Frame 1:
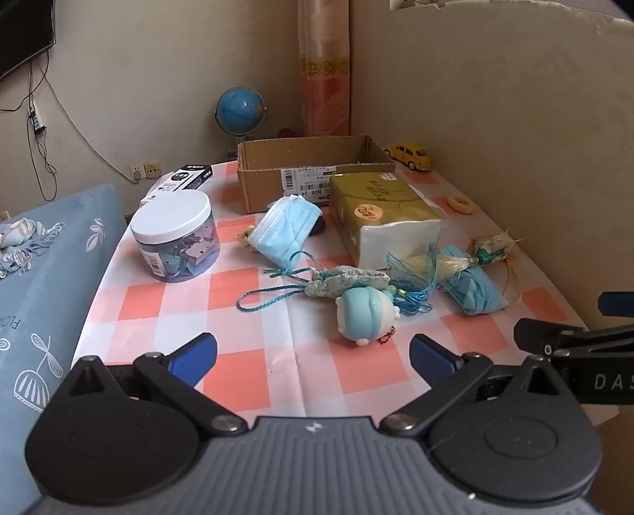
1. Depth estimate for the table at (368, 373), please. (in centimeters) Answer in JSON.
{"value_cm": 22.5}
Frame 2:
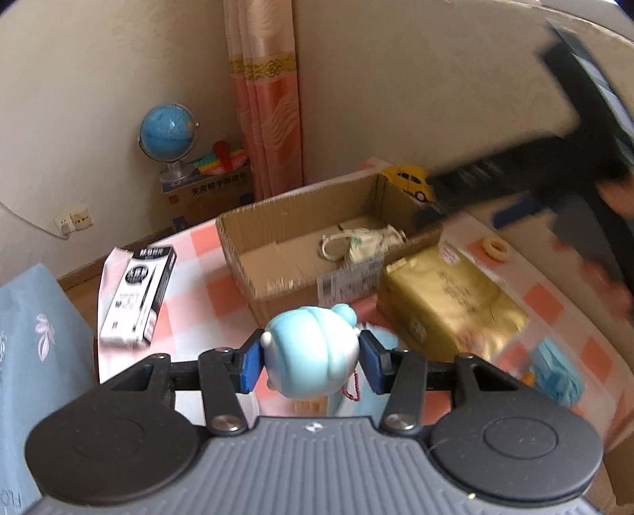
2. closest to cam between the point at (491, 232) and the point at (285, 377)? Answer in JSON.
{"value": "point at (285, 377)"}
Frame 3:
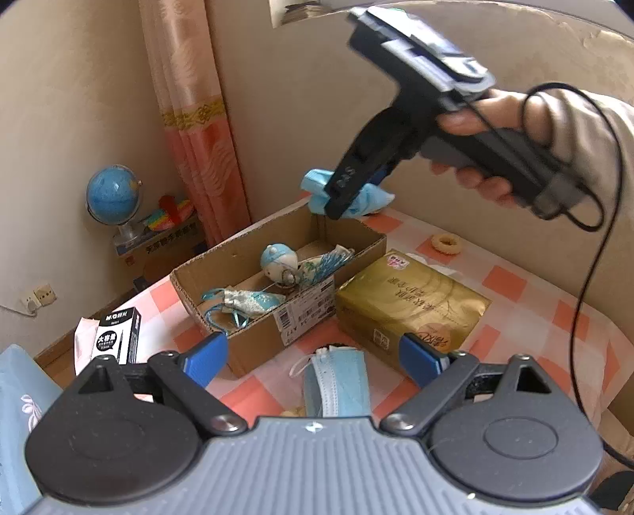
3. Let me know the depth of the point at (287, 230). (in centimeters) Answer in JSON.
{"value_cm": 40.9}
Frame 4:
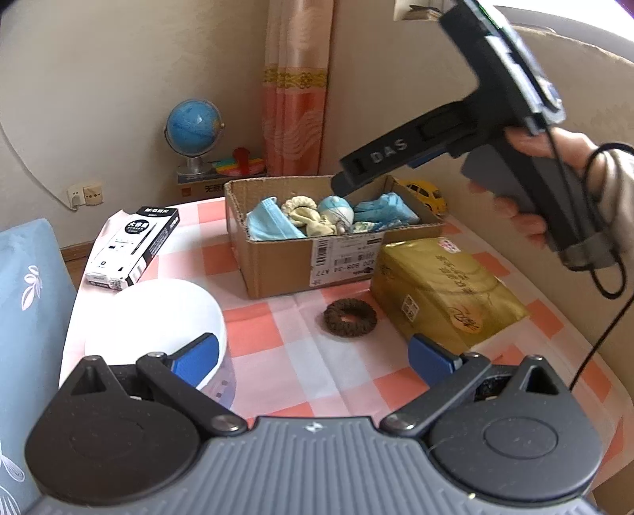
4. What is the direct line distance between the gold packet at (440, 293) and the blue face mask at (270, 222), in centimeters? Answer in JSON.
{"value_cm": 17.5}
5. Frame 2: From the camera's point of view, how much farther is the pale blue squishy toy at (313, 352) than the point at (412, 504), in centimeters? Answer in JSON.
{"value_cm": 8.0}
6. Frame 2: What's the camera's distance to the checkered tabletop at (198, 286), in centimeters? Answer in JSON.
{"value_cm": 35.3}
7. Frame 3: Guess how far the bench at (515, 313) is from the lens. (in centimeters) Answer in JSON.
{"value_cm": 29.9}
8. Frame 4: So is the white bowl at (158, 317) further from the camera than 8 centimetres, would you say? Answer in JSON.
{"value": true}
